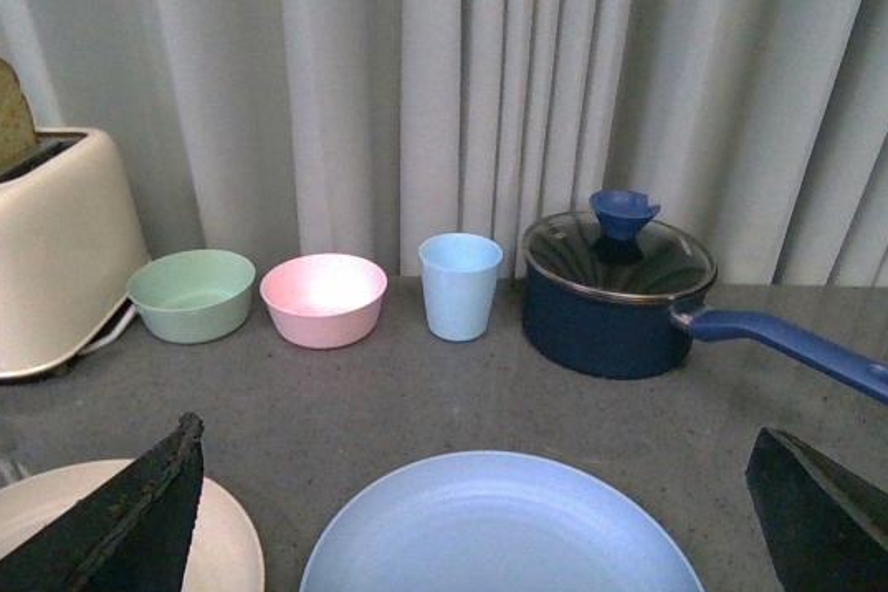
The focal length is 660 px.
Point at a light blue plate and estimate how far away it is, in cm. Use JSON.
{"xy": [480, 568], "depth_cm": 39.7}
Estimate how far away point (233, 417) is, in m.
0.52
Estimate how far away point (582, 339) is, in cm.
55.6
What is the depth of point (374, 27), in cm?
61.1
